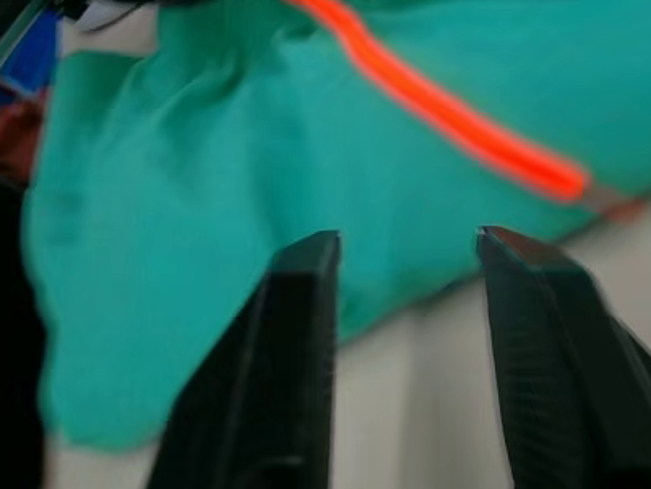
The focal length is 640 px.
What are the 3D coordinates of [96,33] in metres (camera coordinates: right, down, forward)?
(-0.141, -0.130, 0.389)

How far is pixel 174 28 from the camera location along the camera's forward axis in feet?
0.718

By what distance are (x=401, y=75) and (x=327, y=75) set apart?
2.9 centimetres

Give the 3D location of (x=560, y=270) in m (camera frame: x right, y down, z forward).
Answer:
(0.028, 0.003, 0.074)

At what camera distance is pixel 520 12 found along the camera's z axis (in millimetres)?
149

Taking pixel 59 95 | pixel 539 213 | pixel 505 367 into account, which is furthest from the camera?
pixel 59 95

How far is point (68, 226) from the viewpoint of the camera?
0.235 m

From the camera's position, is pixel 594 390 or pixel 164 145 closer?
pixel 594 390

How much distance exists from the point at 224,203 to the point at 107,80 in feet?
0.369

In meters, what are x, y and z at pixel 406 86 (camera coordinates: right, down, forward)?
(0.020, -0.038, 0.150)

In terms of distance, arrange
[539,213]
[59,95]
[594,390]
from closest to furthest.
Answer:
[594,390], [539,213], [59,95]

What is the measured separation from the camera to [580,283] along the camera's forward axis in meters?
0.072

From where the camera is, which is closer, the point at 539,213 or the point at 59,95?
the point at 539,213

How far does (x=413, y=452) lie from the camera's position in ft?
0.439

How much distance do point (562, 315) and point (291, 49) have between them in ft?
0.459

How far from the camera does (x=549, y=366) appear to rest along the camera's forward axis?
0.069 meters

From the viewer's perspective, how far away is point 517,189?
12.8cm

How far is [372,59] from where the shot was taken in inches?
6.35

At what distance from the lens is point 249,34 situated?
0.202m

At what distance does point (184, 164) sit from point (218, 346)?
138 mm

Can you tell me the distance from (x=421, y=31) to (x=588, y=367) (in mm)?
121
